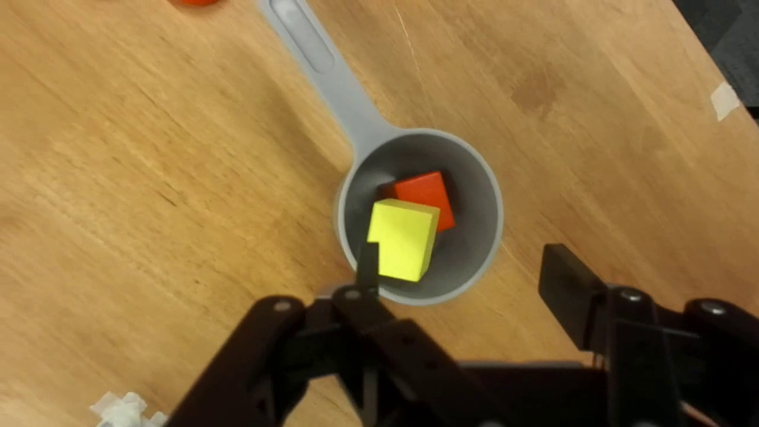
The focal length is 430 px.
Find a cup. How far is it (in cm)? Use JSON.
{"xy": [399, 153], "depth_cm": 23.9}
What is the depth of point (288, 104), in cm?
24.9
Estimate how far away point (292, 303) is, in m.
0.116
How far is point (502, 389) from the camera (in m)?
0.087
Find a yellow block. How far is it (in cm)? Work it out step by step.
Position in the image: (404, 220)
Endpoints: (393, 277), (407, 202)
Size in pixels = sqrt((407 - 393)**2 + (277 - 202)**2) = 76 px
True size ~ 4.0 cm
Distance = focal length * true size / size in pixels = 430 * 4.0 / 76 = 22.6 cm
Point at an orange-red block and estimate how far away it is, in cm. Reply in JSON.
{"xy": [420, 190], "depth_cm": 23.9}
